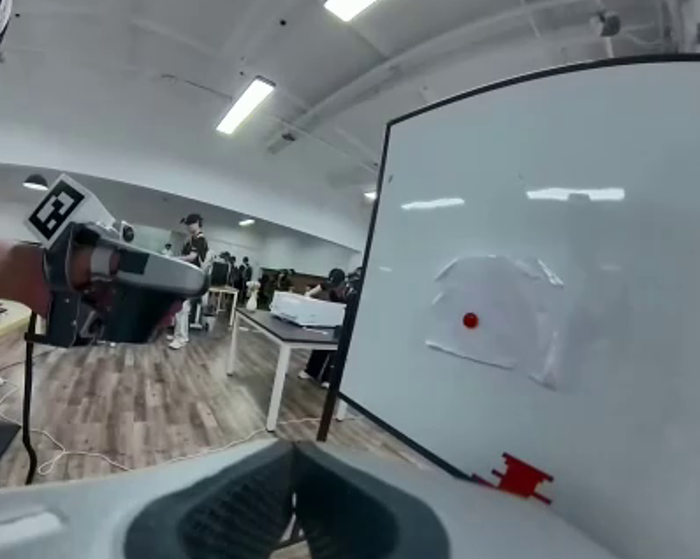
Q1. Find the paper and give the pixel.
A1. (510, 320)

